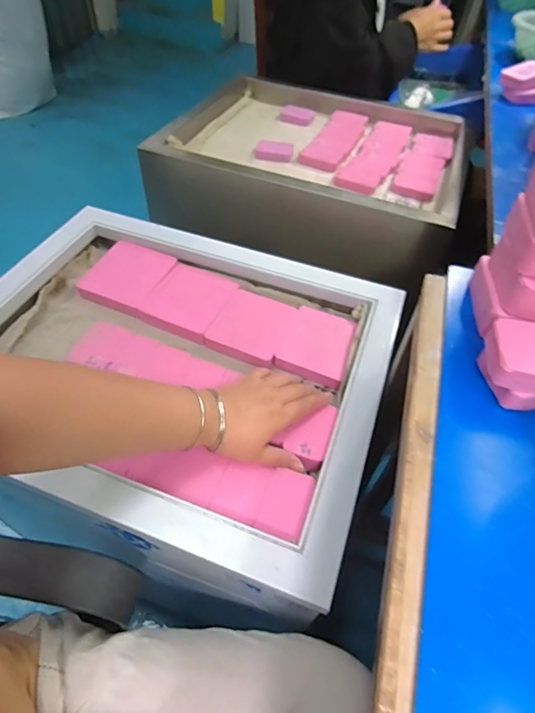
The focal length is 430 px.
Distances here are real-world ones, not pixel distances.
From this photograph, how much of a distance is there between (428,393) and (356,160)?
59.7 centimetres

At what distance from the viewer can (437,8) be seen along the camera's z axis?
90.7 cm

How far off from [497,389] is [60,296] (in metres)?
0.56

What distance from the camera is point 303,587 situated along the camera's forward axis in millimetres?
345

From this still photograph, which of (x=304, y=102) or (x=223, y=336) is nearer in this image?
(x=223, y=336)

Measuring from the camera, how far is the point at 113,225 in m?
0.65

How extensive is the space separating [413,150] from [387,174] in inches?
4.91

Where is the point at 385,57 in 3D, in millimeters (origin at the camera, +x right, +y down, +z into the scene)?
(247, -627, 893)

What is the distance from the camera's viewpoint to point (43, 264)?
58.8cm

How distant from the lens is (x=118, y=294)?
574 mm

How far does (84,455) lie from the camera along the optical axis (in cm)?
32.7

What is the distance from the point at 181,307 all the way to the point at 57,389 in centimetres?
29.7

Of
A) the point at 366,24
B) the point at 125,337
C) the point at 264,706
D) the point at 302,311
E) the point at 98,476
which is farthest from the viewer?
the point at 366,24

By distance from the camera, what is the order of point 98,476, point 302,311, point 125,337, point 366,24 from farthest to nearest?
point 366,24
point 302,311
point 125,337
point 98,476

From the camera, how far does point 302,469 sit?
17.29 inches

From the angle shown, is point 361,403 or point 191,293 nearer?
point 361,403

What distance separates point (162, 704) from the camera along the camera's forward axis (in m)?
0.33

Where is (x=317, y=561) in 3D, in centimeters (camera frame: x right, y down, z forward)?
(4.2, 17.3, 35.9)

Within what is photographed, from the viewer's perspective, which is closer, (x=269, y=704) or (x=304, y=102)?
(x=269, y=704)

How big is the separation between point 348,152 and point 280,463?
0.59 m

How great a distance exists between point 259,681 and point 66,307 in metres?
0.49

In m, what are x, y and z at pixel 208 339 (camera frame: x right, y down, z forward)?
(-0.075, -0.022, 0.542)

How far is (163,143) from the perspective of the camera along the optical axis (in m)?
0.69
